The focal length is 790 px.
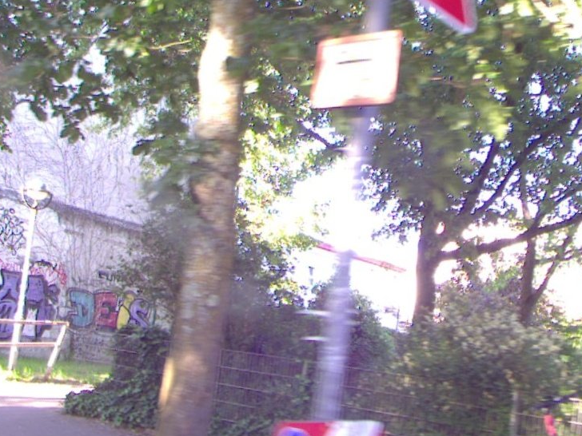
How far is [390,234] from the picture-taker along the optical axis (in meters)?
14.4

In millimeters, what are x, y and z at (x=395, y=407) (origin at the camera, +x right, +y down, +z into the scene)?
(1102, 1907, 8049)

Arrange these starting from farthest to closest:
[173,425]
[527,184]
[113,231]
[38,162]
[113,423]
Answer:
[113,231], [38,162], [527,184], [113,423], [173,425]

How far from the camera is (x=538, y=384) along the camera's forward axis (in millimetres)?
7321

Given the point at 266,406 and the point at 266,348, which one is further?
the point at 266,348

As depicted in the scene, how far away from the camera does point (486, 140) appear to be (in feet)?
11.5

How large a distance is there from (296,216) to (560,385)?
49.4 feet

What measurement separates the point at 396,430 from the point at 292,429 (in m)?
1.28

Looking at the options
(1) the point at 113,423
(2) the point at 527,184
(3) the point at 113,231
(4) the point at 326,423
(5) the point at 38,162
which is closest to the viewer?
(4) the point at 326,423

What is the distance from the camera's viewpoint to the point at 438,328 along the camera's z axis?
25.4 feet

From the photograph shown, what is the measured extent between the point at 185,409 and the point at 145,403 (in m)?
0.65

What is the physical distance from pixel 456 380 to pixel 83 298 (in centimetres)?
1620

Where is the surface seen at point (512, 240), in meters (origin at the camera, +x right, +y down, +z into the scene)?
(4.63, 0.46, 16.26)

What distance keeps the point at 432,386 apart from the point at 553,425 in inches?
67.8

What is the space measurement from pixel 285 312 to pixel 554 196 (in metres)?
8.70

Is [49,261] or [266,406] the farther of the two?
[49,261]

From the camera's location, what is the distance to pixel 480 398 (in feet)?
24.5

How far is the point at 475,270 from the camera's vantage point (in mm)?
13692

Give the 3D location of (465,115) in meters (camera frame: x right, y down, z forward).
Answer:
(0.79, -0.44, 3.55)

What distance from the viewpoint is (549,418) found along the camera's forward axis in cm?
615

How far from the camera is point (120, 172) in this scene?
23.2 metres

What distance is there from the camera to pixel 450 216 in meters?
3.94

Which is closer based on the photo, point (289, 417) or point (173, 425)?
point (289, 417)
